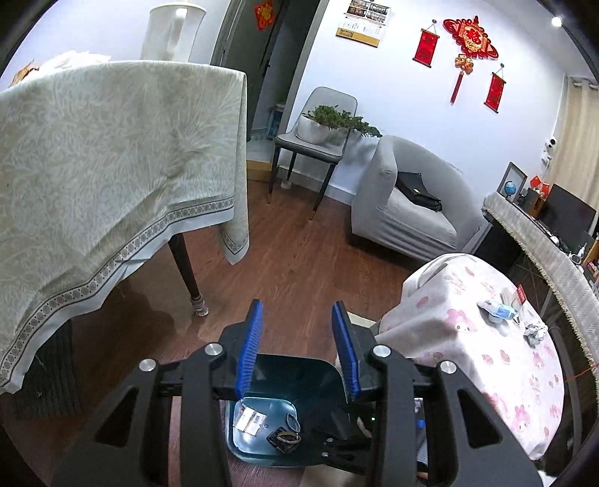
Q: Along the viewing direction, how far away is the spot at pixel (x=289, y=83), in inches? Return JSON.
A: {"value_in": 99.1}
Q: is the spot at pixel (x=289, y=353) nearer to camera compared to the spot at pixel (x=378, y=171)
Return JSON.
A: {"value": true}
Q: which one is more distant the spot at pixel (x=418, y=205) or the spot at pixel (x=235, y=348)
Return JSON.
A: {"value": "spot at pixel (x=418, y=205)"}
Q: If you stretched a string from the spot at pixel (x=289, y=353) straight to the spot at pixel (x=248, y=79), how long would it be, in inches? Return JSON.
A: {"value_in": 99.2}
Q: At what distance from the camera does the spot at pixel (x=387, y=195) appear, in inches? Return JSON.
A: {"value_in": 41.7}
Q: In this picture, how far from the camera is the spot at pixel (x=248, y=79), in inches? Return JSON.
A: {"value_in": 76.0}
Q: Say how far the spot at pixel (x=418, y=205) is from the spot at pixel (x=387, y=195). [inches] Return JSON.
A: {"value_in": 10.4}
